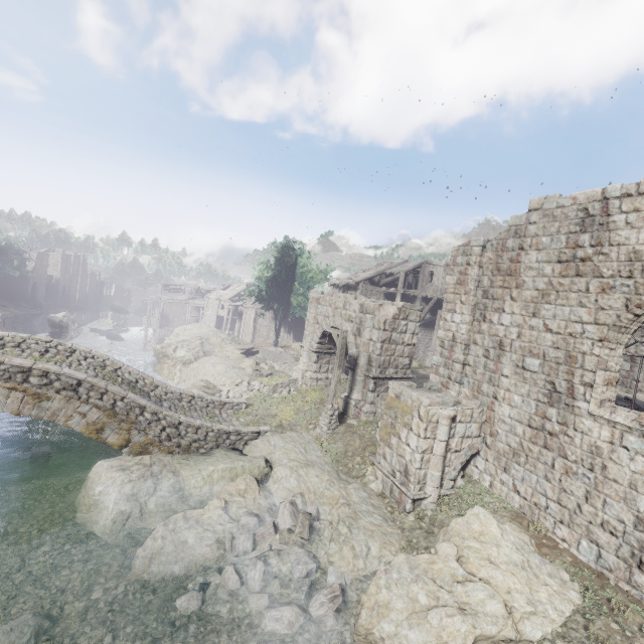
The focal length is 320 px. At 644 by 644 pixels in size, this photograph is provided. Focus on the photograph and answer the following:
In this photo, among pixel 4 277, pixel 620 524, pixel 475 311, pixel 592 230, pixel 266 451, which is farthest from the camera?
pixel 4 277

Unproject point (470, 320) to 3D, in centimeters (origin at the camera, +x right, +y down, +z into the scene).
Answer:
(542, -6, 1175)

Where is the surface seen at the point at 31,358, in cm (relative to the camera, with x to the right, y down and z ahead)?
(-1116, 141, 1238)

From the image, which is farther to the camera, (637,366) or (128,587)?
(637,366)

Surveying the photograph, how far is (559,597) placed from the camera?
20.3ft

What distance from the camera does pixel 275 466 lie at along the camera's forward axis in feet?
41.1

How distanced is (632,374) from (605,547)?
11.1m

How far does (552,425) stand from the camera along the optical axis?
9.25m

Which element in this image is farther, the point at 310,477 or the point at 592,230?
the point at 310,477

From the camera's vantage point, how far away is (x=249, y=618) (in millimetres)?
7441

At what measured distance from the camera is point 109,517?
9.98m

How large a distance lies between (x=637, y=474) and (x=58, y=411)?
1661 cm

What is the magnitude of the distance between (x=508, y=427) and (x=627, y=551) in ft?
11.9

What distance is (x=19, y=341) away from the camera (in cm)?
1302

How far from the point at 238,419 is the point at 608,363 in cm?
1525

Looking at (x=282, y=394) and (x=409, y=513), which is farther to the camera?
(x=282, y=394)

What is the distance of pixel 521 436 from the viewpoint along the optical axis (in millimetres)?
9969

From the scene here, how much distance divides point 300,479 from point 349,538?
3.21 meters

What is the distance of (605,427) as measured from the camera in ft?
26.9

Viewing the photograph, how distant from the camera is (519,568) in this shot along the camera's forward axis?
6.54m

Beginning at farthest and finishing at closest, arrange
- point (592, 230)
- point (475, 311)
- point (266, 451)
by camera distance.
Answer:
point (266, 451)
point (475, 311)
point (592, 230)

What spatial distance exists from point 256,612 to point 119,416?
799 cm

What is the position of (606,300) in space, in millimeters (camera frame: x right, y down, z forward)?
(7449, -567, 8438)
